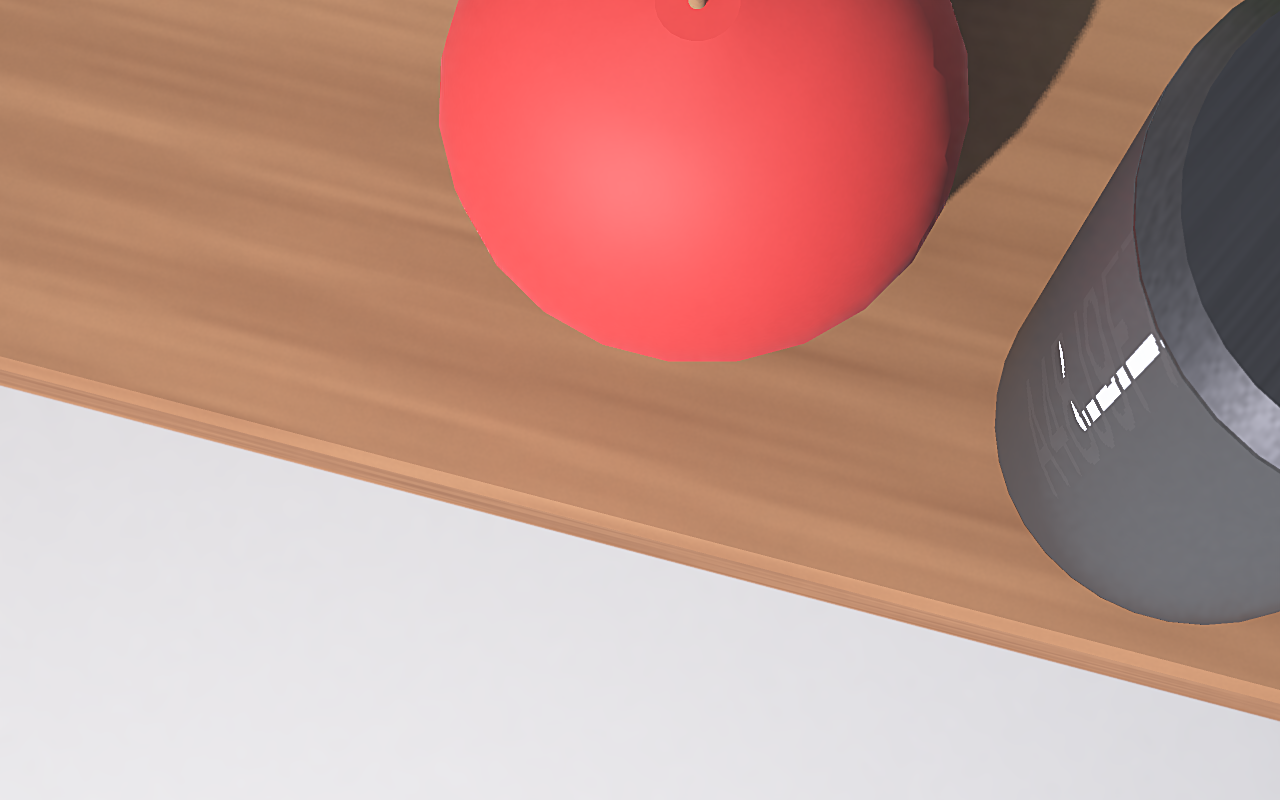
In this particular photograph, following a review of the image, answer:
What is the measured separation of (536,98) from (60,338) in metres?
0.116

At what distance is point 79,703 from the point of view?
3.682 feet

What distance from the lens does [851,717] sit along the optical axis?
1.097 metres

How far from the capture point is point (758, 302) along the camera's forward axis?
270 mm

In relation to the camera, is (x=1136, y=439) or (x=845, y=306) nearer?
(x=1136, y=439)

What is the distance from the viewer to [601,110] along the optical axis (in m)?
0.258

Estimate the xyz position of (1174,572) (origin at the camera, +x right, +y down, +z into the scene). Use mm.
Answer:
(76, 24, 264)

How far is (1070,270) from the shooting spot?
0.248m

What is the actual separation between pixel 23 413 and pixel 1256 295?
3.492 feet

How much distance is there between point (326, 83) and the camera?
0.338 meters

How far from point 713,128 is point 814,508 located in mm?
86

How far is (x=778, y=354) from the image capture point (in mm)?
323

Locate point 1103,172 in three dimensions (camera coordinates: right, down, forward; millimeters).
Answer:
(81, -40, 327)

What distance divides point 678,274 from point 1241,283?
0.089 meters

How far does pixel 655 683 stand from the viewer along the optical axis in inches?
43.58

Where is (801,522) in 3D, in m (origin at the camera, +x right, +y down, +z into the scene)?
(0.027, 0.021, 0.317)

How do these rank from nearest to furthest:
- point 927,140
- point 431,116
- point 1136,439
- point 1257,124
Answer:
point 1257,124 < point 1136,439 < point 927,140 < point 431,116

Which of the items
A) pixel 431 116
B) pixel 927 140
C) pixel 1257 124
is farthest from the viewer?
pixel 431 116

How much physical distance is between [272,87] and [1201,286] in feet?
0.638

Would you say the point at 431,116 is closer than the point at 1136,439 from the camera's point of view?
No

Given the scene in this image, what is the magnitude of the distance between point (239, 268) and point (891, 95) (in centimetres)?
12.9

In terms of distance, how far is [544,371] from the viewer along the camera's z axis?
0.325m

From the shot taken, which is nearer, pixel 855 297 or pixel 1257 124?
pixel 1257 124
